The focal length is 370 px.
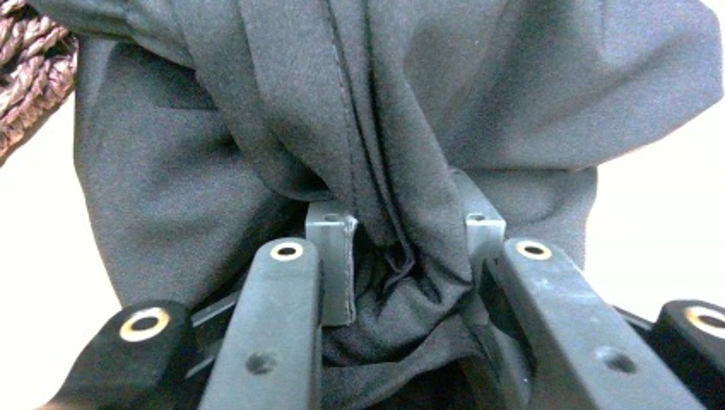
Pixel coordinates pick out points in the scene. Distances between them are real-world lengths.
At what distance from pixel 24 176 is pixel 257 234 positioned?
81 millimetres

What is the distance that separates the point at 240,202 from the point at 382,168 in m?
0.032

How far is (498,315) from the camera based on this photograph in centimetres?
7.2

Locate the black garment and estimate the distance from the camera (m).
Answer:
(257, 161), 0.081 m

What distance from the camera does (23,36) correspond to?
10.5cm

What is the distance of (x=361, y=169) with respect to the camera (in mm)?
78

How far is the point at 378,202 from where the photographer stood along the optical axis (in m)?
0.082

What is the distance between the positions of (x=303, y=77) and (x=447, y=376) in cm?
7.0

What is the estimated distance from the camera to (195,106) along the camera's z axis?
8.0 cm

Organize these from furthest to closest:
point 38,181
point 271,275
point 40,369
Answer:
point 38,181
point 40,369
point 271,275

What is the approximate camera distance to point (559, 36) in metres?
0.087

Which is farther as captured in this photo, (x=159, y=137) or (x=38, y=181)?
(x=38, y=181)

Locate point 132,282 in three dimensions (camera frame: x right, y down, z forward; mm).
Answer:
(-51, 17, 81)

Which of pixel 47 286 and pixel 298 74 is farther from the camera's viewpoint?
pixel 47 286

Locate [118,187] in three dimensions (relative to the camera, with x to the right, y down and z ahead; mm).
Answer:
(-52, -4, 78)

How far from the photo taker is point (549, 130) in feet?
0.313

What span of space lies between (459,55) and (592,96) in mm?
39

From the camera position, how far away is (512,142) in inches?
3.79
